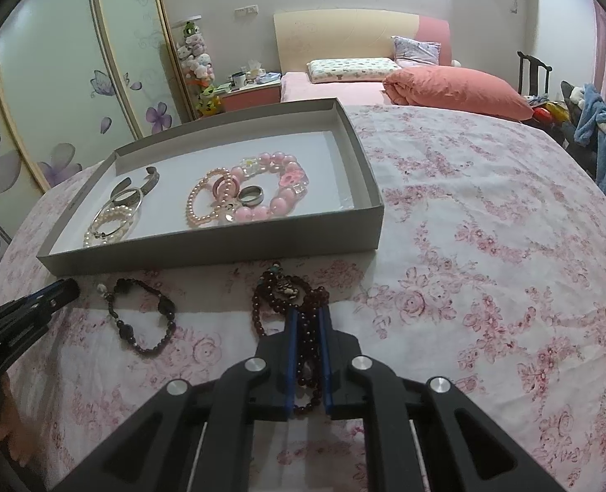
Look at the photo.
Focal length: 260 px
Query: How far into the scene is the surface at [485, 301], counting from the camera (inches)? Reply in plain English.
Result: Seen from the camera, the surface at [485, 301] lies at a depth of 4.7 inches.
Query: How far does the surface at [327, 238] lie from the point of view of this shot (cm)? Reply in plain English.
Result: The distance from the camera to the surface at [327, 238] is 14.3 centimetres.
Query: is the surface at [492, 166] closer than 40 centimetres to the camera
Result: yes
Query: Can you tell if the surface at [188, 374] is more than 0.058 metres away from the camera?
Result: yes
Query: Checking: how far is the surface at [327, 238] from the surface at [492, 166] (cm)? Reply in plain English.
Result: The actual distance between the surface at [327, 238] and the surface at [492, 166] is close to 21.4 centimetres.
